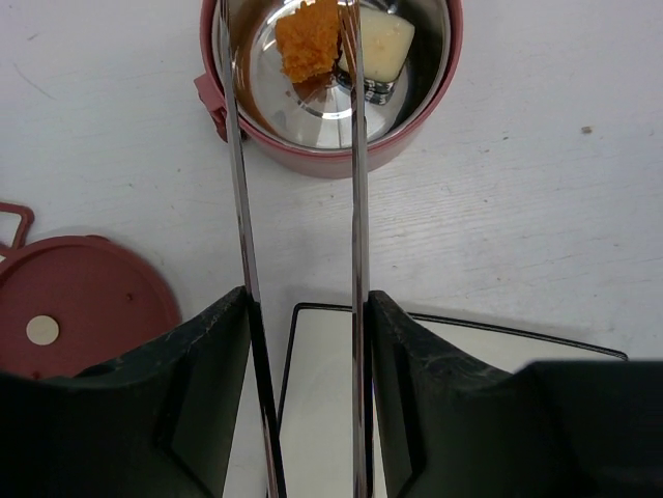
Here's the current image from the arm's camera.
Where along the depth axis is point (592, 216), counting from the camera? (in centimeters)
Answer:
27.9 cm
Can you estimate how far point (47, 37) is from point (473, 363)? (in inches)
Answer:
14.2 in
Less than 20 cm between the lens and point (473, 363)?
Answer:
yep
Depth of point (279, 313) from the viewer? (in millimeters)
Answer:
289 mm
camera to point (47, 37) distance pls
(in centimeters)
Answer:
29.3 cm
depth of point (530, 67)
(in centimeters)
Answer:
27.9 cm
